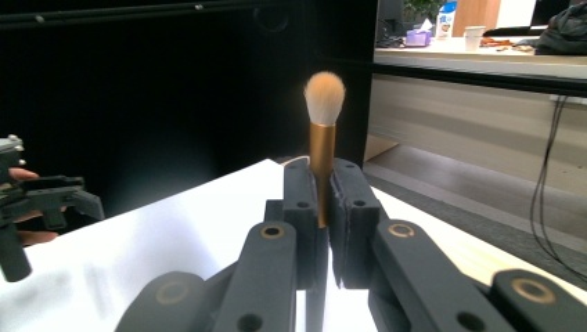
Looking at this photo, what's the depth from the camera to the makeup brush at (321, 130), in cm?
Approximately 9.1 centimetres.
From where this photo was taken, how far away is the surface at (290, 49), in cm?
Approximately 157.2 centimetres.
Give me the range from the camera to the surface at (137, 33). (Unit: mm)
Approximately 1118 millimetres.
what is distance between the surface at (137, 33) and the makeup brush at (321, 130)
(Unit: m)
Approximately 1.278 metres.
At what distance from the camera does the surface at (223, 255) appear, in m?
Approximately 0.414 metres.
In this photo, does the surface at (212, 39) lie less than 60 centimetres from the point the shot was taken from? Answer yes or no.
No.
